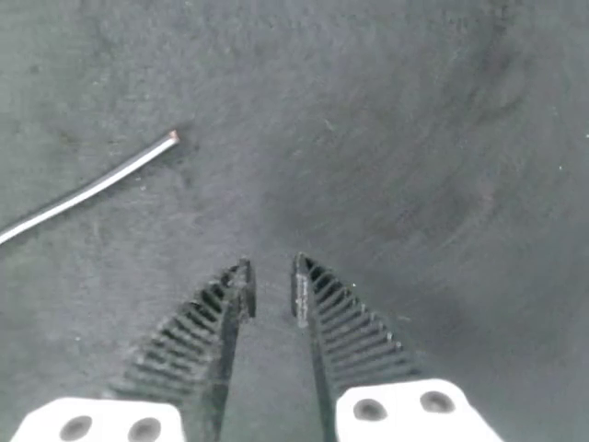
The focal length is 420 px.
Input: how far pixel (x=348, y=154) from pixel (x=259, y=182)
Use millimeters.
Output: 31 mm
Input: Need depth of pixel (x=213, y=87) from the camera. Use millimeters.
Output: 132 mm
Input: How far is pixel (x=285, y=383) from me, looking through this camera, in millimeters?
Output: 148 mm
